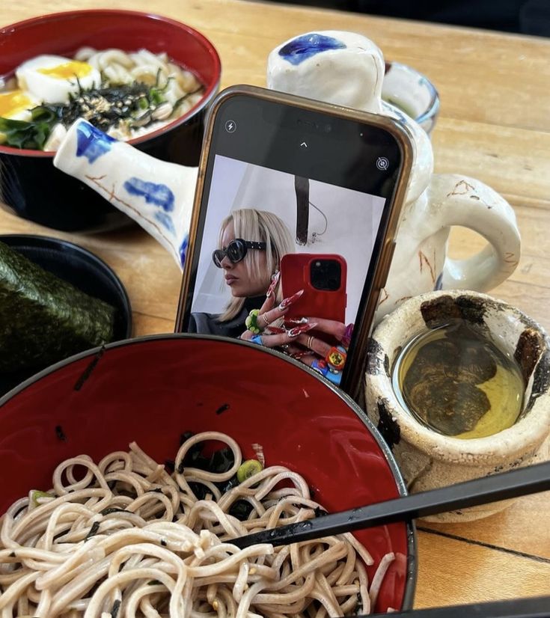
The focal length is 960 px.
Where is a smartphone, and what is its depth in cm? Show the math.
Location: (292, 209)
Endpoints: (240, 335), (330, 106)
Size in pixels = sqrt((330 - 240)^2 + (335 - 106)^2) = 246 px
Real size: about 9.6 cm
Depth = focal length * real size / size in pixels = 960 * 9.6 / 246 = 37.5 cm
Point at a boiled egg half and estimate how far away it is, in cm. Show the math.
Location: (55, 78)
Endpoints: (17, 78), (100, 78)
Size in pixels = 100 - 17 = 83 px
Real size: about 4.9 cm
Depth = focal length * real size / size in pixels = 960 * 4.9 / 83 = 56.7 cm
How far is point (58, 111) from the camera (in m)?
0.537
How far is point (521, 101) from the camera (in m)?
0.593
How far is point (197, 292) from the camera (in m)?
0.397
